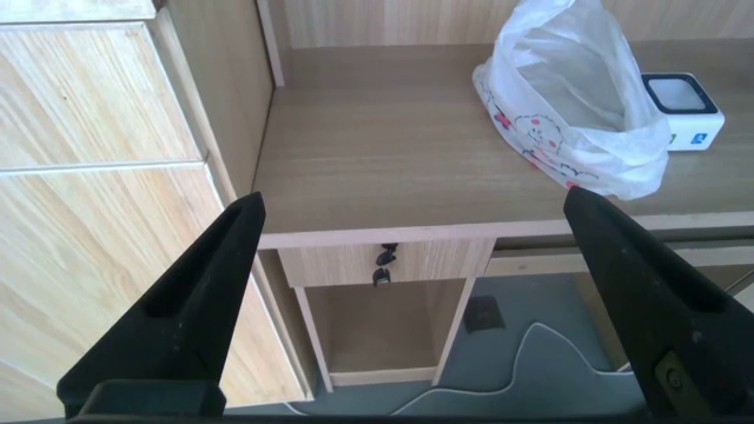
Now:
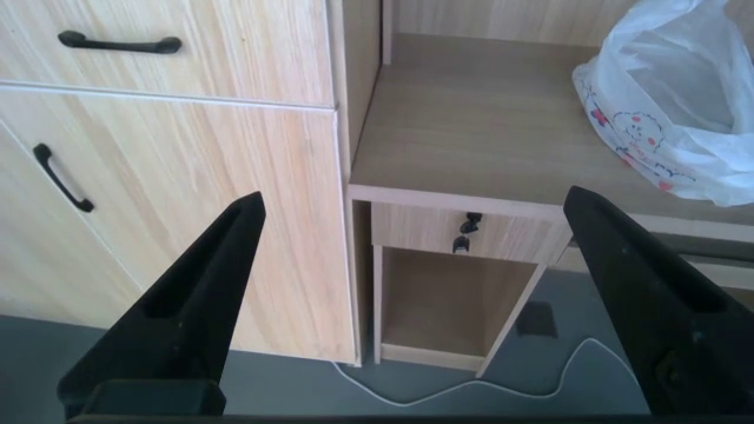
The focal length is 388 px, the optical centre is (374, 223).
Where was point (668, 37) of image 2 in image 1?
[557, 30]
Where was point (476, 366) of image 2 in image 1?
[431, 375]
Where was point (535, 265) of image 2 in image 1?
[464, 279]
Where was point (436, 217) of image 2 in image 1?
[350, 252]
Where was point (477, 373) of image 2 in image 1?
[433, 382]
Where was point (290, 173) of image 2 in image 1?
[173, 233]
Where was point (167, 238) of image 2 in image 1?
[47, 320]
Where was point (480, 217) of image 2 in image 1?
[395, 246]
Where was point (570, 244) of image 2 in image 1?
[493, 255]
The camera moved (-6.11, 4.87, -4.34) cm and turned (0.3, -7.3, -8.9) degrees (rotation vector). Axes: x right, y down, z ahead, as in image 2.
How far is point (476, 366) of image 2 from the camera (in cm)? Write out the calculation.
Match in image 1: (431, 375)
Lens distortion: small
Without the rotation = (431, 375) rotated by (-0.3, 7.3, 8.9) degrees = (457, 392)
Parallax in y = 392 − 366 = 26 px
Pixels from centre = 392 − 223 = 169 px
Depth = (focal length × move down − pixels from centre × move ahead) ÷ parallax = (388 × 4.87 − 169 × (-4.34)) ÷ 26 = (1889.56 − (-733.46)) ÷ 26 = 2623.02 ÷ 26 = 100.9 cm
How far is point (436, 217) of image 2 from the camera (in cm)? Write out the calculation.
Match in image 1: (350, 252)
Lens distortion: small
Without the rotation = (350, 252) rotated by (-0.3, 7.3, 8.9) degrees = (395, 254)
Parallax in x = 395 − 436 = -41 px
Pixels from centre = 395 − 374 = 21 px
Depth = (focal length × move right − pixels from centre × move ahead) ÷ parallax = (388 × (-6.11) − 21 × (-4.34)) ÷ (-41) = (-2370.68 − (-91.14)) ÷ (-41) = -2279.54 ÷ (-41) = 55.6 cm
